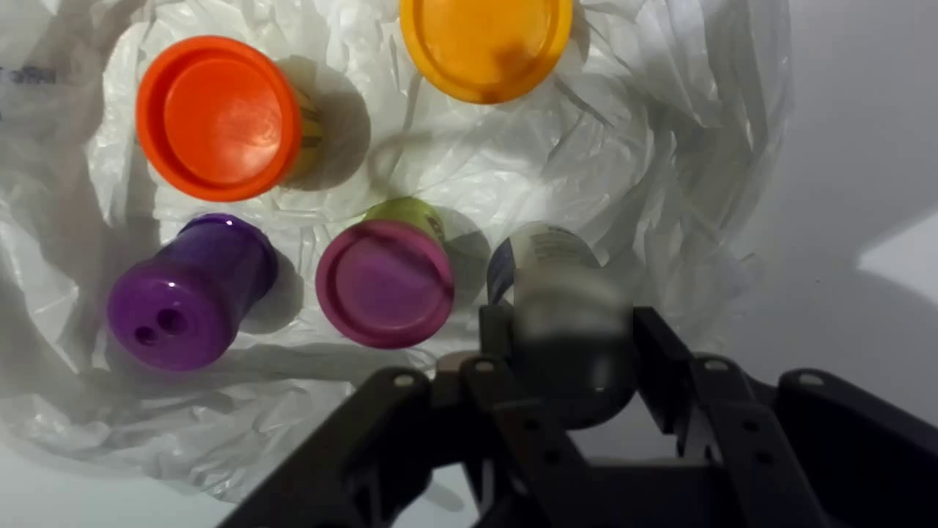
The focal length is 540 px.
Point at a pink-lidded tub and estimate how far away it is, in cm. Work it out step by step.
Location: (385, 281)
Edge pixels: (315, 284), (453, 284)
Apparent size = 453 - 315 = 138 px
True size ≈ 5.0 cm
Depth = focal length * true size / apparent size = 540 * 5.0 / 138 = 19.6 cm
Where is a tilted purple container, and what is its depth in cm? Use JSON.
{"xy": [194, 293], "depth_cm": 19.5}
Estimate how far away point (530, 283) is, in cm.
18.1
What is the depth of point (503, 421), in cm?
9.7
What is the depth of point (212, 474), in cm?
21.3
